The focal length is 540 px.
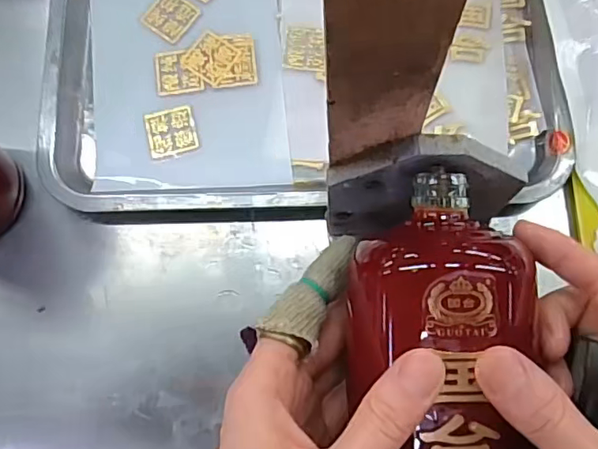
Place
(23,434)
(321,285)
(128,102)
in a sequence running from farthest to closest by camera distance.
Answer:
(128,102), (23,434), (321,285)

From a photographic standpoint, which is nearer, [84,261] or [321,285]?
[321,285]

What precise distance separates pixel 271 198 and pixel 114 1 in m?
0.19

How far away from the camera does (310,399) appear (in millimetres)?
247

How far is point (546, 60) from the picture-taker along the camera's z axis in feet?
1.14

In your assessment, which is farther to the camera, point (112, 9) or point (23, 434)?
point (112, 9)

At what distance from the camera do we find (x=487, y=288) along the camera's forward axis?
202mm

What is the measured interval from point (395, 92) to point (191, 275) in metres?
0.21

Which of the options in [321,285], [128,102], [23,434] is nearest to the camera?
[321,285]

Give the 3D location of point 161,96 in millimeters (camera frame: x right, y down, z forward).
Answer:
(-95, -90, 379)

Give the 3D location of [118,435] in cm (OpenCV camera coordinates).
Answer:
(-10.7, 12.6, 33.2)

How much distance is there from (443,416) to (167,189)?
9.03 inches

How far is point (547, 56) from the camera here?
347 millimetres

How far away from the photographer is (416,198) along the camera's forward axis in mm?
242

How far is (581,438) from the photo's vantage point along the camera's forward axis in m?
0.18

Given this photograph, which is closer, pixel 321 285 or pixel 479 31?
pixel 321 285

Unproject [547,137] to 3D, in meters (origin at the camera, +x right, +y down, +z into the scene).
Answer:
(0.165, -0.057, 0.345)

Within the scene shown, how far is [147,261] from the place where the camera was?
0.36m

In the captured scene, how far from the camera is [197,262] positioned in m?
0.35

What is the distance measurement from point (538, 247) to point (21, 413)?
312 mm

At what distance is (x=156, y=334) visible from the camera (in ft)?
1.13

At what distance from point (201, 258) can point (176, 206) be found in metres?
0.04
